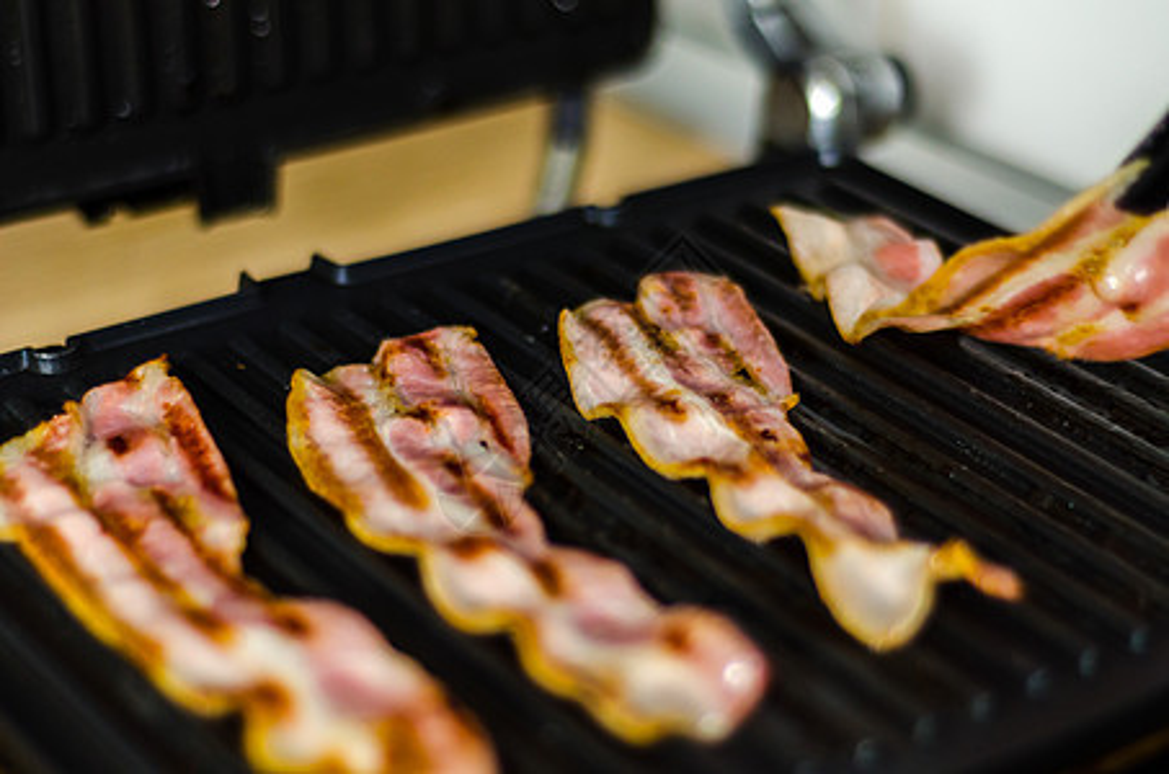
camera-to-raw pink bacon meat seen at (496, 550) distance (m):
0.577
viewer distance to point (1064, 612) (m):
0.578
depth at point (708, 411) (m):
0.648
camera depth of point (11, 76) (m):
0.750
